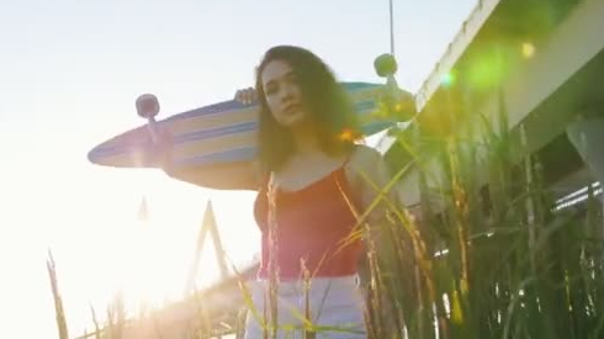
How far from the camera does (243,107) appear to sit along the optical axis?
11.1m

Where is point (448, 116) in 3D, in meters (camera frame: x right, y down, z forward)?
(0.19, -0.07, 1.30)

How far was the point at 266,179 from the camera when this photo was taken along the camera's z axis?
130 inches

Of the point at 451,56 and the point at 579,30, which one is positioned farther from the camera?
the point at 451,56

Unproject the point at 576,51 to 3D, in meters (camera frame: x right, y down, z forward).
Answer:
(3.72, -1.60, 13.63)

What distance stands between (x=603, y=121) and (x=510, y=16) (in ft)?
15.4

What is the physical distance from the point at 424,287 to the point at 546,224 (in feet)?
0.81

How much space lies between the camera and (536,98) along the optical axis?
15.5 m

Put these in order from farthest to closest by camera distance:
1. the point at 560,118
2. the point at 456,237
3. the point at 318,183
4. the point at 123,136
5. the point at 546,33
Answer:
the point at 560,118 > the point at 546,33 > the point at 123,136 > the point at 318,183 > the point at 456,237

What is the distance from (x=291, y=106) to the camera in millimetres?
3230

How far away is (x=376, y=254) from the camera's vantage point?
130 cm

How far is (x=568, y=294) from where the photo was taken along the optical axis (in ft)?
4.35

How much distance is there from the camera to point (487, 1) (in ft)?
46.4

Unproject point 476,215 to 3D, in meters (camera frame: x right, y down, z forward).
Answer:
(0.22, 0.06, 1.27)

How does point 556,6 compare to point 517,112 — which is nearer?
point 556,6

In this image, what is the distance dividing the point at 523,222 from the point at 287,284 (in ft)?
5.47

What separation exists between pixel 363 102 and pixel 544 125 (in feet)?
29.0

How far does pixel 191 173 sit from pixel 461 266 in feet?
8.47

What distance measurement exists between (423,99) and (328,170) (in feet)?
50.5

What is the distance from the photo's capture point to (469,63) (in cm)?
1544

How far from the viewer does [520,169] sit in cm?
135

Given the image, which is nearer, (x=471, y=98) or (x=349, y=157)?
(x=471, y=98)

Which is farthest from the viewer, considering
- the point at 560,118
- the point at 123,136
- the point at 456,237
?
the point at 560,118
